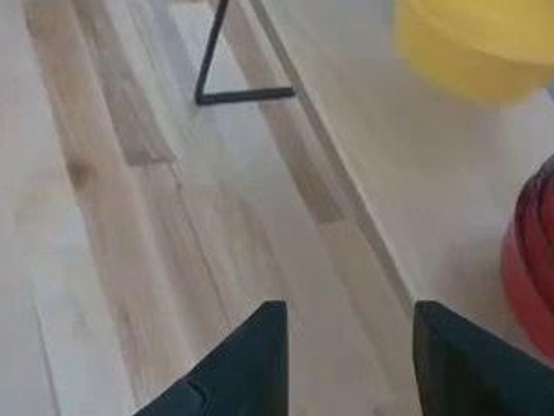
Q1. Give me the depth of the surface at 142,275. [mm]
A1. 432 millimeters

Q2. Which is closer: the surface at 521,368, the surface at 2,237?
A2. the surface at 521,368

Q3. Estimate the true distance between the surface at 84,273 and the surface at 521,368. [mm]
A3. 381 millimeters

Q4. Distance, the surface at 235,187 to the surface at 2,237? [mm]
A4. 178 millimeters

